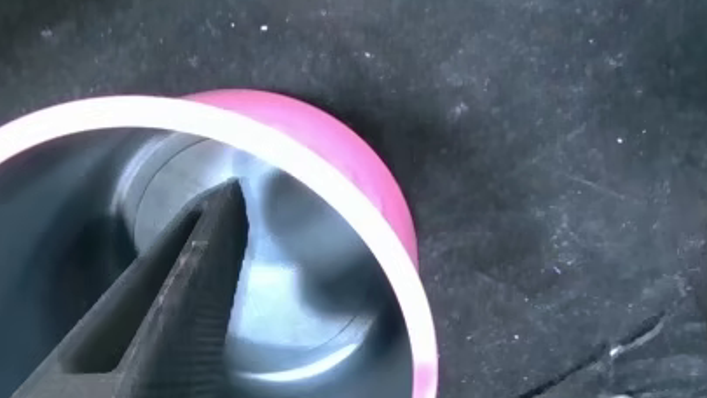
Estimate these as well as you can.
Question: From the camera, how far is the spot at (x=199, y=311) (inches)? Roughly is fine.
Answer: In this image, the depth of the spot at (x=199, y=311) is roughly 4in.

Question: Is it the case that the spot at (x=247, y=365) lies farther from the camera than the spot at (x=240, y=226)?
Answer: yep

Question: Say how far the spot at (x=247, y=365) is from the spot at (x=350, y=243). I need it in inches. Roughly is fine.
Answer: distance from the spot at (x=247, y=365) to the spot at (x=350, y=243) is roughly 2in

